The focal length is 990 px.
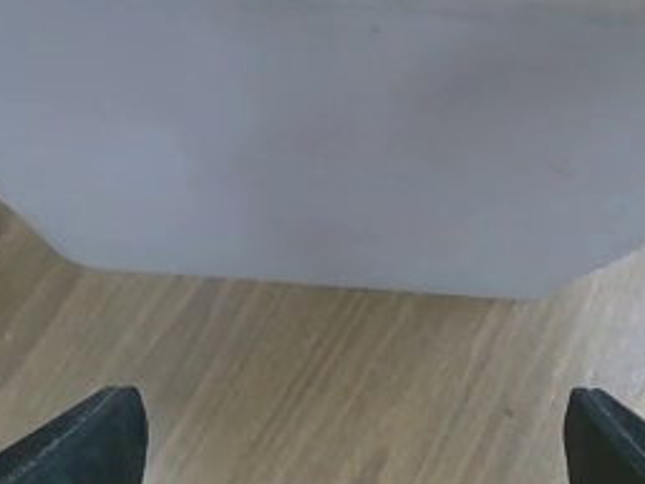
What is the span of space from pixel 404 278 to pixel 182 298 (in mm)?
78

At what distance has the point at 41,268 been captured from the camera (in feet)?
1.13

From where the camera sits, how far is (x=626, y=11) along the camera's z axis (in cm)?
11.8

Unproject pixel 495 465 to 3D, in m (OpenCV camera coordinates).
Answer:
(0.061, 0.078, 0.340)

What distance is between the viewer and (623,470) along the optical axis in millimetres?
112

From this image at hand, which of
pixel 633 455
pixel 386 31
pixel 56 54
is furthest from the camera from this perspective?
pixel 56 54

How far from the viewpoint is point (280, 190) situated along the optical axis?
0.721 feet

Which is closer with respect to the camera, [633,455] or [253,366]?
[633,455]

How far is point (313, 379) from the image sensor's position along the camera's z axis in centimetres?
34.2

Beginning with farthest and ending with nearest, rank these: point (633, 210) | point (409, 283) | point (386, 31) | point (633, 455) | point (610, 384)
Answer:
point (610, 384) > point (409, 283) > point (633, 210) > point (386, 31) > point (633, 455)

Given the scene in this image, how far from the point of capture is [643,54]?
0.13m

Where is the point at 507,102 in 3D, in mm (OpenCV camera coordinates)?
(29, -22, 153)

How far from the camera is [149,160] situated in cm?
20.4

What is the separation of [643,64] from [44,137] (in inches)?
4.51

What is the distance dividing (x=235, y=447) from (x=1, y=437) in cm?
7.7

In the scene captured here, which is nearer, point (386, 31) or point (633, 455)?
point (633, 455)

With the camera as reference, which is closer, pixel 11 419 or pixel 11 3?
pixel 11 3

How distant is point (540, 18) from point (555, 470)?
0.25 meters

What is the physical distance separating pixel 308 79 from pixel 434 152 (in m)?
0.04

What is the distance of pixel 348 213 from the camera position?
233mm

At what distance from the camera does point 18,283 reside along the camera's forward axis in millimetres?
342

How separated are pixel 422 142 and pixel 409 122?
0.44 inches

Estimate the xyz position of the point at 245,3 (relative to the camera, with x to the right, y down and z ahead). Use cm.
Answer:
(-1.0, -3.0, 12.9)
